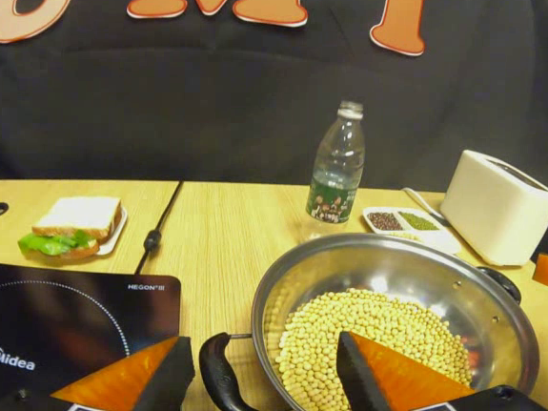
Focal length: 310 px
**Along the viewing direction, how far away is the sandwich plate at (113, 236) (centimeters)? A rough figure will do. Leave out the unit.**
39

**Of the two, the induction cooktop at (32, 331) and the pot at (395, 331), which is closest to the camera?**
induction cooktop

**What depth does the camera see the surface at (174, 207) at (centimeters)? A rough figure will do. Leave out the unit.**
52

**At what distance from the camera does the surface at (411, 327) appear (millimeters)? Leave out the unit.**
285

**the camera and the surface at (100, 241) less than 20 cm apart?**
no

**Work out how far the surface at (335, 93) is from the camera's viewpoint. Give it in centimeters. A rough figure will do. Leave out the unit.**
60

